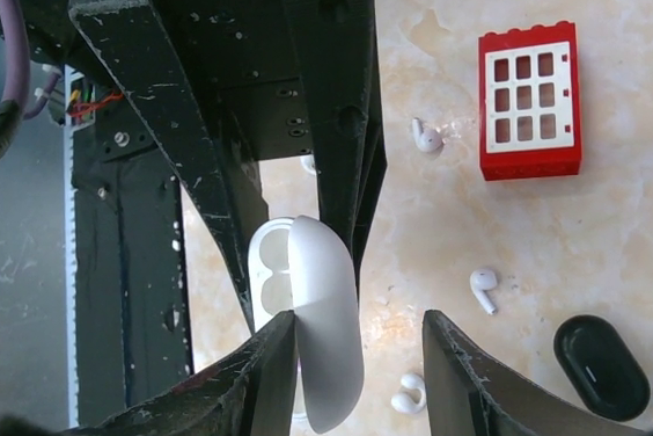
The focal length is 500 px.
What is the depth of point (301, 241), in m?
0.148
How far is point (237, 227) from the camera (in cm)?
16.3
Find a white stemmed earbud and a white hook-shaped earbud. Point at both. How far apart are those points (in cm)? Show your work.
White stemmed earbud: pixel (484, 277), depth ≈ 34.0 cm
White hook-shaped earbud: pixel (426, 136), depth ≈ 37.1 cm
Gap in the image plane ≈ 10.9 cm
Depth gap = 37.1 - 34.0 = 3.1 cm
Distance = √(gap in the image plane² + depth gap²) = √(10.9² + 3.1²) = 11.3 cm
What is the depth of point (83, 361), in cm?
44.3
